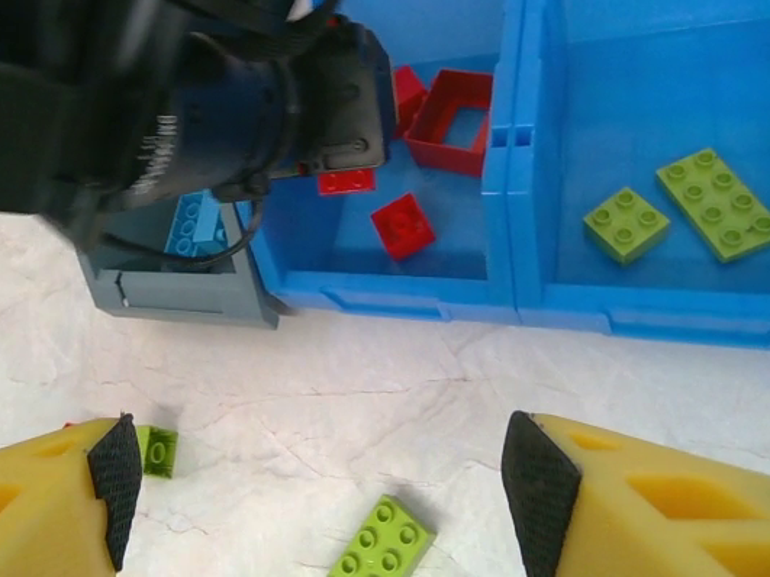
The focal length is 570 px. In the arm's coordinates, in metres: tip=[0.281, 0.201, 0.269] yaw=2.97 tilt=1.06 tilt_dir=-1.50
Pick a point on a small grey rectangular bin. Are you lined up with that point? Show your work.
Small grey rectangular bin: pixel (180, 292)
Going straight down, the gripper lands at: (519, 537)
Gap right in the picture ≈ -0.187 m
Gap up in the picture ≈ 0.150 m
Picture right, in the arm's axes = (cos(yaw), sin(yaw)) = (cos(2.97), sin(2.97)) = (-0.985, 0.171)
Picture up, in the arm's axes = (-sin(yaw), cos(yaw)) = (-0.171, -0.985)
Move = gap right × picture right + gap up × picture up = -0.187 × (-0.985, 0.171) + 0.150 × (-0.171, -0.985) = (0.159, -0.180) m
Goal = tip + move = (0.281, 0.201) + (0.159, -0.180) = (0.440, 0.021) m
Distance to move = √(0.159² + (-0.180)²) = 0.240 m
Lined up (within 0.02 m)? 0.240 ≥ 0.02, so no
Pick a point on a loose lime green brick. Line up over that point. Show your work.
Loose lime green brick: pixel (386, 541)
Going straight down, the gripper lands at: (519, 537)
Gap right in the picture ≈ -0.066 m
Gap up in the picture ≈ -0.001 m
Picture right, in the arm's axes = (cos(yaw), sin(yaw)) = (cos(2.97), sin(2.97)) = (-0.985, 0.171)
Picture up, in the arm's axes = (-sin(yaw), cos(yaw)) = (-0.171, -0.985)
Move = gap right × picture right + gap up × picture up = -0.066 × (-0.985, 0.171) + (-0.001) × (-0.171, -0.985) = (0.065, -0.010) m
Goal = tip + move = (0.281, 0.201) + (0.065, -0.010) = (0.346, 0.191) m
Distance to move = √(0.065² + (-0.010)²) = 0.066 m
Already lined up (within 0.02 m)? 0.066 ≥ 0.02, so no
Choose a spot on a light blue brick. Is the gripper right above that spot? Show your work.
Light blue brick: pixel (203, 225)
Going straight down, the gripper lands at: (519, 537)
Gap right in the picture ≈ -0.189 m
Gap up in the picture ≈ 0.216 m
Picture right, in the arm's axes = (cos(yaw), sin(yaw)) = (cos(2.97), sin(2.97)) = (-0.985, 0.171)
Picture up, in the arm's axes = (-sin(yaw), cos(yaw)) = (-0.171, -0.985)
Move = gap right × picture right + gap up × picture up = -0.189 × (-0.985, 0.171) + 0.216 × (-0.171, -0.985) = (0.149, -0.245) m
Goal = tip + move = (0.281, 0.201) + (0.149, -0.245) = (0.430, -0.044) m
Distance to move = √(0.149² + (-0.245)²) = 0.287 m
Lined up (within 0.02 m)? 0.287 ≥ 0.02, so no
